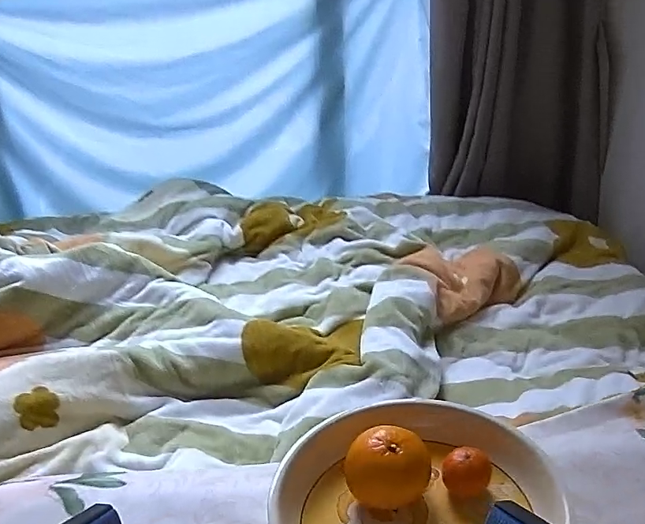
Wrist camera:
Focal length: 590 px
How far from the camera would you say the spot at pixel 83,166 is (cm)?
147.3cm or so.
Distance from the spot at pixel 176,511 to the spot at pixel 143,451 (cm)?
Best guess: 32.0cm.
How much further from the camera does the spot at pixel 485,267 appear to be than the spot at pixel 143,451 (cm)?
About 33.6cm further away.
Estimate the camera's range to the spot at pixel 46,77. Measure in cm.
Approximately 136.3cm.
Estimate depth: the spot at pixel 405,245. Measure in cm.
107.3cm from the camera.
Work out which of the spot at pixel 176,511 and the spot at pixel 309,90 is closer to the camera.
The spot at pixel 176,511 is closest.
Say how far the spot at pixel 405,245 is from the spot at pixel 309,90. Measure in cm.
62.4cm
